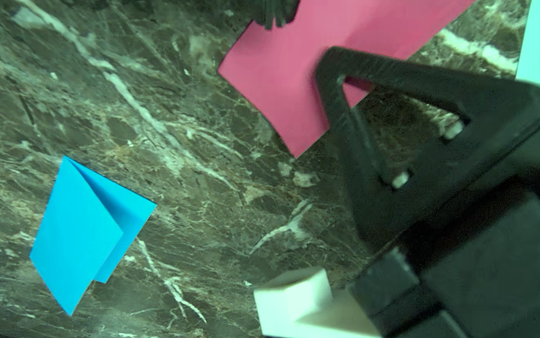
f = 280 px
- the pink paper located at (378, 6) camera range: 4.5 inches.
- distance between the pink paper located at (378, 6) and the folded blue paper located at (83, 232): 8.1 inches.
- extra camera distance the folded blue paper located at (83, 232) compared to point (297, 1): 4.0 inches.
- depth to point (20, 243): 8.9 inches.
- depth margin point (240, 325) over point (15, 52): 6.1 inches.
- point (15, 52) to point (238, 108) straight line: 4.4 inches.
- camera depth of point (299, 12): 4.7 inches.
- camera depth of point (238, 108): 5.9 inches.
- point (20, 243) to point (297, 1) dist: 10.8 inches.
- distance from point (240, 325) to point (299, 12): 11.1 inches.
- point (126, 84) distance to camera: 5.7 inches.
